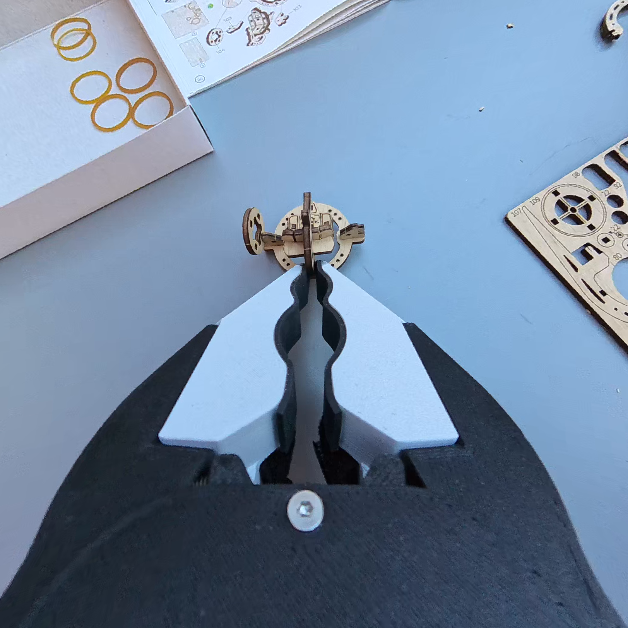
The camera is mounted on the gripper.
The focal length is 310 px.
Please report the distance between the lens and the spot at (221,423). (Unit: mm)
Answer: It's 70 mm away.
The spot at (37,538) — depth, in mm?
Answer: I'd say 54 mm.
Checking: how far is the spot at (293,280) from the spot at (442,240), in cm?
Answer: Somewhere around 9.0 cm.
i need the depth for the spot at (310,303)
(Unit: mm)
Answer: Approximately 158 mm.
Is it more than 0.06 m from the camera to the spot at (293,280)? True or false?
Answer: true
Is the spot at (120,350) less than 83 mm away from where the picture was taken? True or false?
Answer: false
